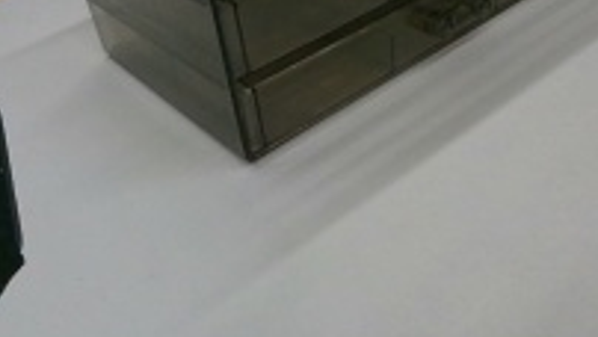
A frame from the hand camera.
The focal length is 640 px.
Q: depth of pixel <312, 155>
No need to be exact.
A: 0.26 m
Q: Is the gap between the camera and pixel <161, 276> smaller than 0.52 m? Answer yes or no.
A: yes
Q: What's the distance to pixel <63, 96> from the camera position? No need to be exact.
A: 0.32 m
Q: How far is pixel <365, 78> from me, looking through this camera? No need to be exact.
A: 0.28 m
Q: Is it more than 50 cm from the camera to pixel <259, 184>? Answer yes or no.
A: no
